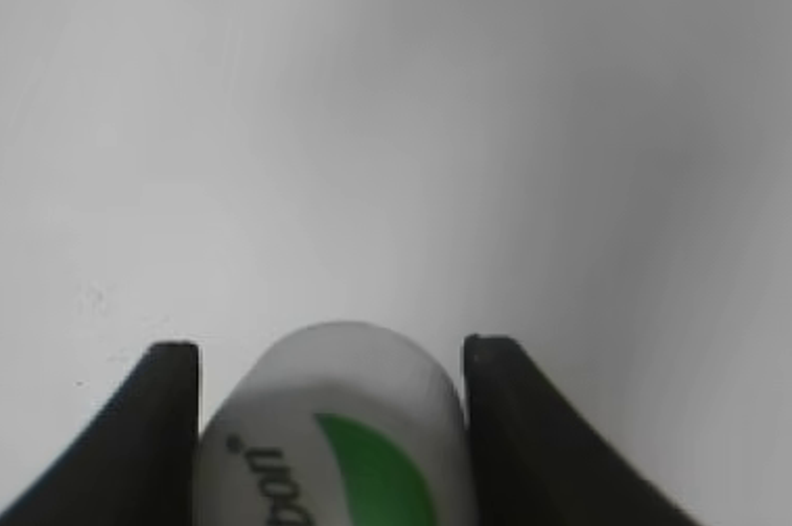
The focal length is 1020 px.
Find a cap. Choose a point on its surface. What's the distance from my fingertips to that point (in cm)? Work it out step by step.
Where the fingertips would meet: pixel (335, 422), depth ≈ 12.1 cm
Cap: pixel (333, 508), depth ≈ 10.3 cm
Forward = object depth − fingertip depth = 10.3 − 12.1 = -1.8 cm
Right of the fingertips ≈ 0.0 cm
Down from the fingertips ≈ 0.5 cm
Distance = √(forward² + right² + down²) = √((-1.8)² + 0.0² + 0.5²) = 1.9 cm
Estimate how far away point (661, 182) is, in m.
0.23
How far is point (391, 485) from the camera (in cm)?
10.2
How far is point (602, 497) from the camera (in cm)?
8.4
